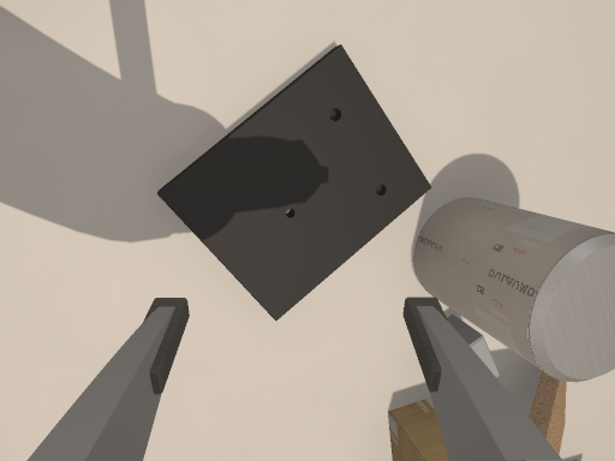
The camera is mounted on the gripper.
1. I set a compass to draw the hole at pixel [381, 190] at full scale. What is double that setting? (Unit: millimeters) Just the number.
7
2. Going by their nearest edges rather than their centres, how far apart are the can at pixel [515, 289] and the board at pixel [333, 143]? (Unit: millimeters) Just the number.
19
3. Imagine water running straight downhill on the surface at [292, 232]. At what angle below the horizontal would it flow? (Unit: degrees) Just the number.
0
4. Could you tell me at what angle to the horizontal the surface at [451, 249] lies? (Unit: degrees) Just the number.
90
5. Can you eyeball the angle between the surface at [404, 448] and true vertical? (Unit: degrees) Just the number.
0
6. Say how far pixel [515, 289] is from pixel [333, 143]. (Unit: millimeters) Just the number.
121
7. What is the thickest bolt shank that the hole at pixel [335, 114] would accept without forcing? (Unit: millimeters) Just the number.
7
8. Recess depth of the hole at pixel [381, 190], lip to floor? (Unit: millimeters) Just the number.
6
